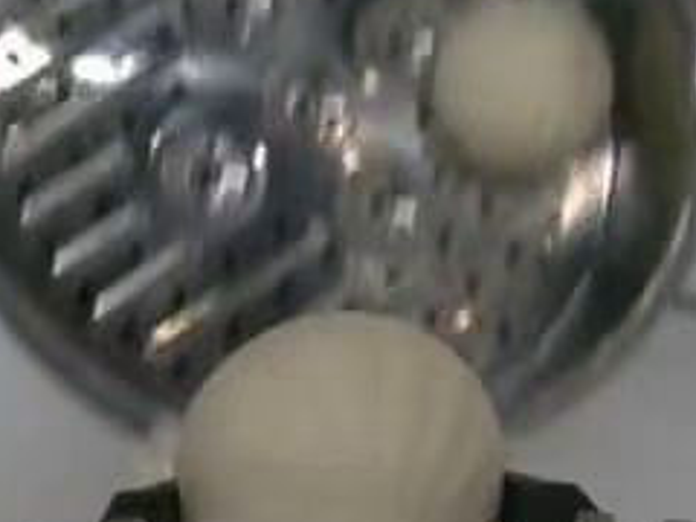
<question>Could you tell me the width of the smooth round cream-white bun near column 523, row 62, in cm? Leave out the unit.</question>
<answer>6.8</answer>
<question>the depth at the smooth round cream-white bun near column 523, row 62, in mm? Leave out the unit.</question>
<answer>366</answer>
